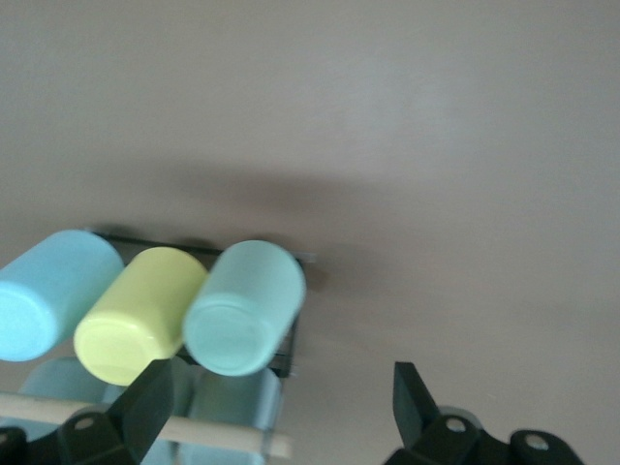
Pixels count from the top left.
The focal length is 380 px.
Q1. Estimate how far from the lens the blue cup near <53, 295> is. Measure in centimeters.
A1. 23.7 centimeters

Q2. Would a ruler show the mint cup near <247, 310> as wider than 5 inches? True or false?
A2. false

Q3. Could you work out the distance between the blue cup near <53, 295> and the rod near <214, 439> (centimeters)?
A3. 13.6 centimeters

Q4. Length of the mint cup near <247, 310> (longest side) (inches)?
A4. 4.0 inches

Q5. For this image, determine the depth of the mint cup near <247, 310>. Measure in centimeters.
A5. 22.5 centimeters

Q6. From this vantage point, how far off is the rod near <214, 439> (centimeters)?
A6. 22.5 centimeters

